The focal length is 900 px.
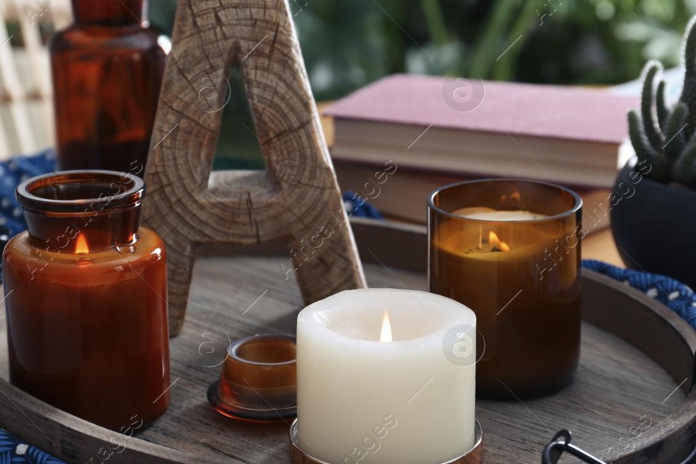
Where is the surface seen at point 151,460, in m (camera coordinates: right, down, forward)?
(-0.10, 0.11, 0.45)

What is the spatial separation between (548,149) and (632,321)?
244 mm

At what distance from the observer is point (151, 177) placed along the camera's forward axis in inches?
25.6

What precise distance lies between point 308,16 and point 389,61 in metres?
0.32

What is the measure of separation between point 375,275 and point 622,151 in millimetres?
269

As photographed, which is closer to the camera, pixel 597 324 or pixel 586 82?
pixel 597 324

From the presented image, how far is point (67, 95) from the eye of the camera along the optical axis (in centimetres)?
78

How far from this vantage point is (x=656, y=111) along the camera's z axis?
743mm

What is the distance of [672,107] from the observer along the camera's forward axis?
0.78m

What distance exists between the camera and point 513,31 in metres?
2.89

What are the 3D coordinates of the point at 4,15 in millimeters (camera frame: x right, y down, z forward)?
(-536, -338, 1399)

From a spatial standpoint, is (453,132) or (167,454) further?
(453,132)

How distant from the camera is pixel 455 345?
476 mm

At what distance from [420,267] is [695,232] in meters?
0.23

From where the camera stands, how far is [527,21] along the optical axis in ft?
9.17

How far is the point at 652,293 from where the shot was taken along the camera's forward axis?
27.0 inches

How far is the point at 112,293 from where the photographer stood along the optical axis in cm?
52

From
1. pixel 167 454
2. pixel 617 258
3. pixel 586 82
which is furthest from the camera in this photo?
pixel 586 82

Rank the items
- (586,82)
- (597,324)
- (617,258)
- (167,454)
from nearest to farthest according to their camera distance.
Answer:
(167,454), (597,324), (617,258), (586,82)

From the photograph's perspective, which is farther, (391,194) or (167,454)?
(391,194)

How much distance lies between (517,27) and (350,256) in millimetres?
2261

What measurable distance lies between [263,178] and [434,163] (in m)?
0.29

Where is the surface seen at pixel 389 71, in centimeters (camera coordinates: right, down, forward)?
(12, -48, 270)
